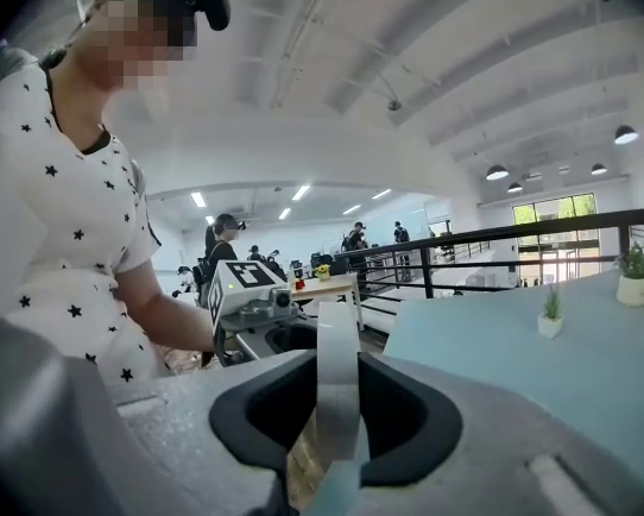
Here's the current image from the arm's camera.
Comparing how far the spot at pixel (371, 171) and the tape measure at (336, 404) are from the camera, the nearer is the tape measure at (336, 404).
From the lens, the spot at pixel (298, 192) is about 4.8 meters away.
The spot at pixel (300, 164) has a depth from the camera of 2.7 meters.
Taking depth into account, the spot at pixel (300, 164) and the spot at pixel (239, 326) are 2.9 meters apart.
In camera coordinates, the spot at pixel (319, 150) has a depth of 2.8 meters.
